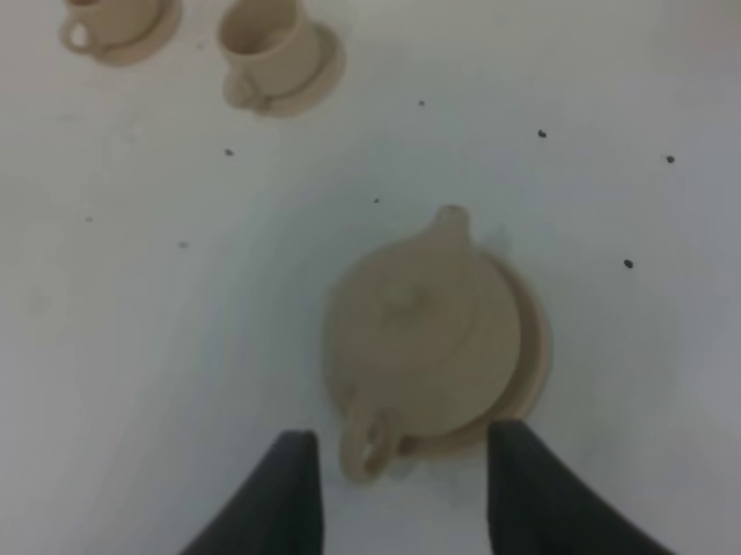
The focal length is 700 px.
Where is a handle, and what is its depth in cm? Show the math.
Position in the image: (372, 436)
Endpoints: (357, 481), (379, 410)
Size in pixels = √((379 - 357)² + (481 - 410)²) = 74 px
True size ≈ 3.5 cm
Depth = focal length × true size / size in pixels = 700 × 3.5 / 74 = 33.1 cm
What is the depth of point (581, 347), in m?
0.329
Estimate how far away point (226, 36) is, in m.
0.412
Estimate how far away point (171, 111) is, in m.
0.463
